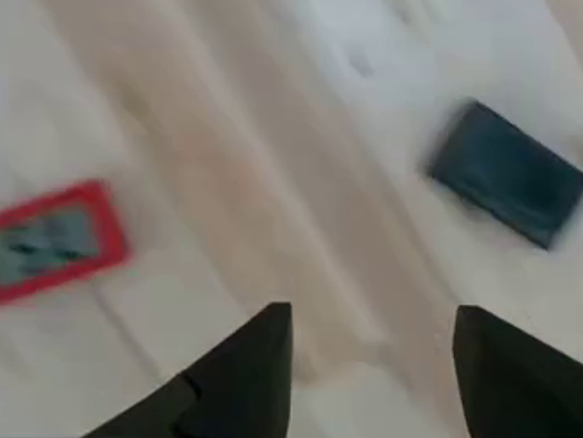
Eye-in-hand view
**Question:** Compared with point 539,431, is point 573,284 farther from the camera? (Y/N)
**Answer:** Y

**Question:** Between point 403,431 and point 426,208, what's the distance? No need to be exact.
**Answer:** ~97 mm

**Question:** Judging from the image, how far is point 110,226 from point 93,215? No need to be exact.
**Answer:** ~8 mm

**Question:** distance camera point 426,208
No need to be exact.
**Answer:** ~237 mm

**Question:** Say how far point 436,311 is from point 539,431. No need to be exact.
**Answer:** ~174 mm

